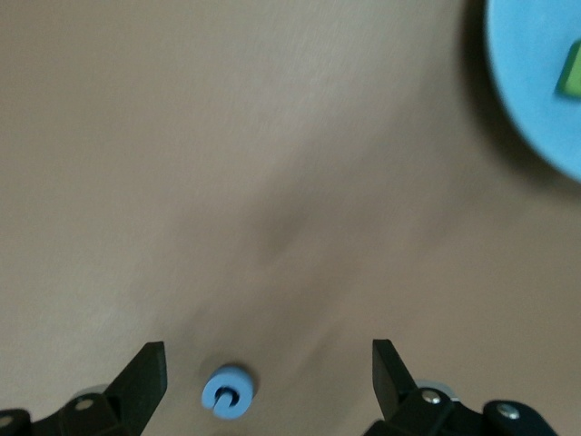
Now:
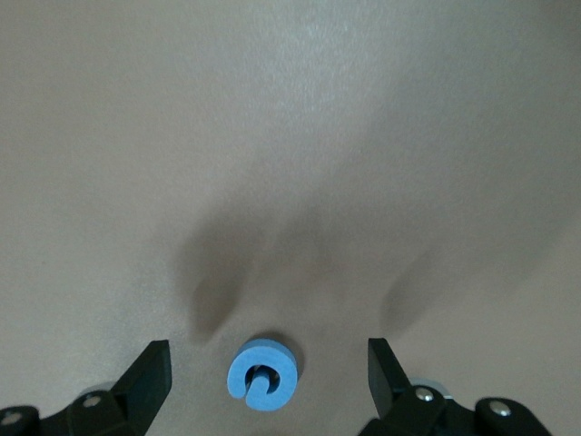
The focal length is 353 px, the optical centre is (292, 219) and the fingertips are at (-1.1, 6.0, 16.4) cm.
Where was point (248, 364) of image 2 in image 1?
[217, 386]
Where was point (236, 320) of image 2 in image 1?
[213, 351]
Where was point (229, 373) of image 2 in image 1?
[204, 390]
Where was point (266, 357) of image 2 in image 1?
[231, 382]
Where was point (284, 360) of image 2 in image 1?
[244, 384]
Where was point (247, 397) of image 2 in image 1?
[214, 408]
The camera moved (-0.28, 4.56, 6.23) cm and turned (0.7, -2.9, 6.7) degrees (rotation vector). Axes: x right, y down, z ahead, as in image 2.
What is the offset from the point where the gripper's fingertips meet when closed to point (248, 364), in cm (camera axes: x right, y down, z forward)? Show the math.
In image 1: (217, 386)
Lens distortion: small
With the camera's turn undone = (217, 386) rotated by (-0.7, 2.9, -6.7) degrees = (255, 397)
Shift in y = 397 - 364 = 33 px
Pixels from centre = 397 - 219 = 178 px
Depth = (focal length · move down - pixels from centre · move ahead) / shift = (353 · 4.56 - 178 · 6.23) / 33 = (1609.68 - 1108.94) / 33 = 500.74 / 33 = 15.2 cm
Right of the camera = (x - centre x) · depth / focal length = (248 - 292) · 15.2 / 353 = -1.9 cm
Down from the camera = (y - centre y) · depth / focal length = (364 - 219) · 15.2 / 353 = 6.2 cm
Offset = (right, down, depth) - fingertips = (-1.9, 6.2, 15.2) - (-1.1, 6.0, 16.4) = (-0.8, 0.2, -1.2) cm
Between the fingers? yes
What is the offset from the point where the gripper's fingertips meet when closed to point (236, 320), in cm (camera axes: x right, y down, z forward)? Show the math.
In image 1: (213, 351)
Lens distortion: small
With the camera's turn undone = (213, 351) rotated by (-0.7, 2.9, -6.7) degrees = (247, 362)
Shift in y = 362 - 320 = 42 px
Pixels from centre = 362 - 219 = 143 px
Depth = (focal length · move down - pixels from centre · move ahead) / shift = (353 · 4.56 - 143 · 6.23) / 42 = (1609.68 - 890.89) / 42 = 718.79 / 42 = 17.1 cm
Right of the camera = (x - centre x) · depth / focal length = (236 - 292) · 17.1 / 353 = -2.7 cm
Down from the camera = (y - centre y) · depth / focal length = (320 - 219) · 17.1 / 353 = 4.9 cm
Offset = (right, down, depth) - fingertips = (-2.7, 4.9, 17.1) - (-1.1, 6.0, 16.4) = (-1.6, -1.1, 0.7) cm
Between the fingers? maybe
